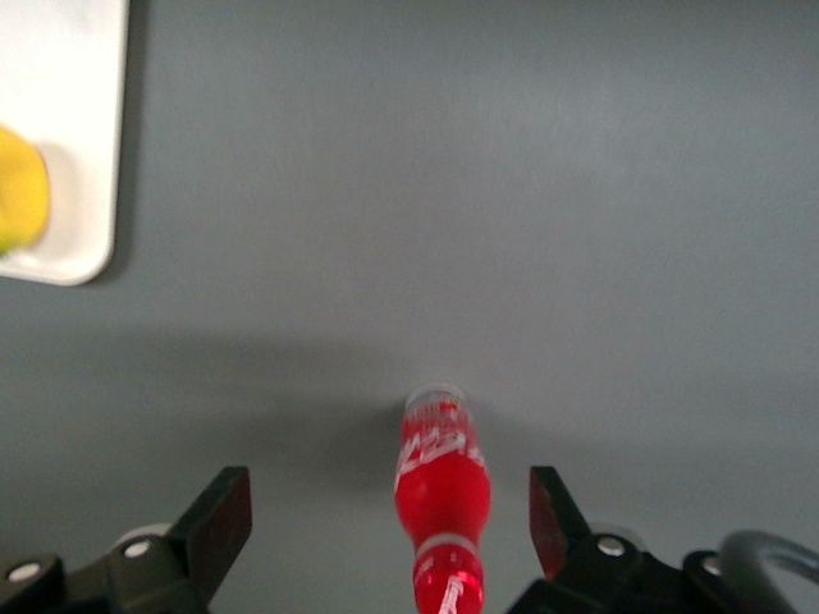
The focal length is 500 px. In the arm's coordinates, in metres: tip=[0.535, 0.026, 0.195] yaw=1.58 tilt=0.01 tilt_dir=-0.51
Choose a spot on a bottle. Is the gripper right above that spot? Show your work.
Bottle: pixel (442, 493)
Spot straight below the gripper: (405, 341)
Offset right in the image ≈ 0.020 m
Offset up in the image ≈ -0.043 m
Image right, in the arm's axes = (cos(yaw), sin(yaw)) = (cos(1.58), sin(1.58)) = (-0.009, 1.000)
Image up, in the arm's axes = (-sin(yaw), cos(yaw)) = (-1.000, -0.009)
Move = offset right × image right + offset up × image up = 0.020 × (-0.009, 1.000) + (-0.043) × (-1.000, -0.009) = (0.043, 0.020) m
Goal = tip + move = (0.535, 0.026) + (0.043, 0.020) = (0.578, 0.046) m
Length of the move = √(0.043² + 0.020²) = 0.047 m
Lined up (within 0.02 m)? 0.047 ≥ 0.02, so no
